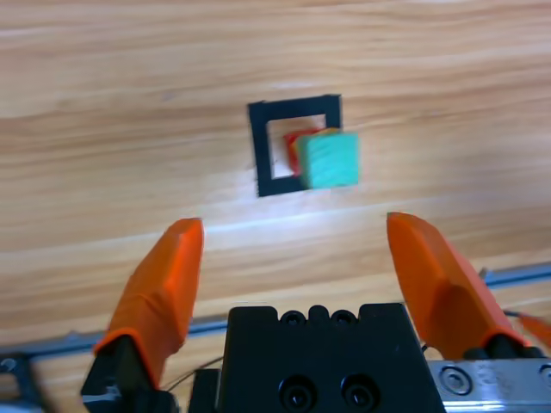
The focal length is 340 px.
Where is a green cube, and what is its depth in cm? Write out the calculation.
Location: (328, 157)
Edge pixels: (300, 163), (358, 158)
Apparent size = sqrt((358 - 300)^2 + (163 - 158)^2) = 58 px
True size ≈ 5.3 cm
Distance from the camera = focal length * true size / apparent size = 340 * 5.3 / 58 = 31.1 cm
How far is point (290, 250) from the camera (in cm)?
40.5
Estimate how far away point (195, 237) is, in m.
0.128
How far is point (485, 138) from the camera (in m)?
0.397
